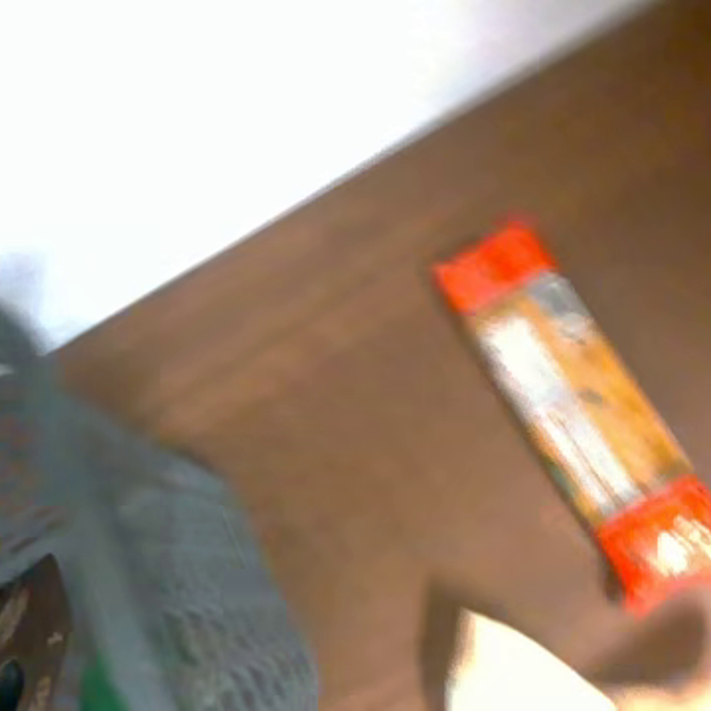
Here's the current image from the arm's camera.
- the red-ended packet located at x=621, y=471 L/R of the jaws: Right
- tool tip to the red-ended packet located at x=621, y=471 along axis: 298 millimeters
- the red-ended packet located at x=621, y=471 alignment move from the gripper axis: Right by 146 millimeters, down by 186 millimeters
